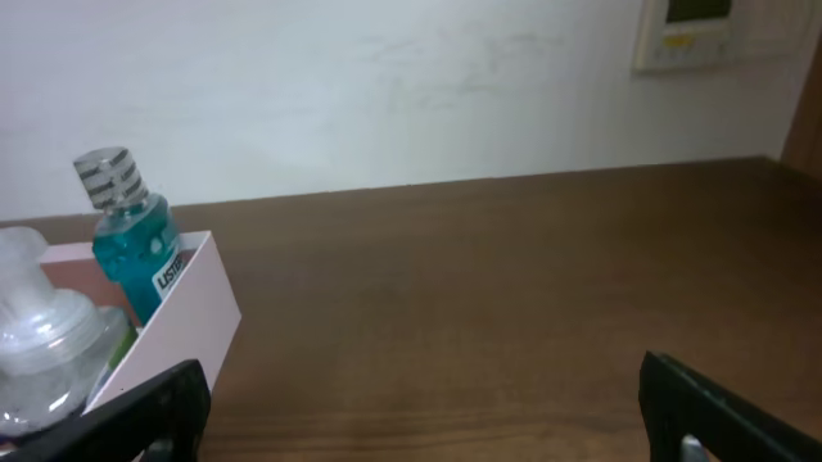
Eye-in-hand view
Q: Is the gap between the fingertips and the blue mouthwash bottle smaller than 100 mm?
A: No
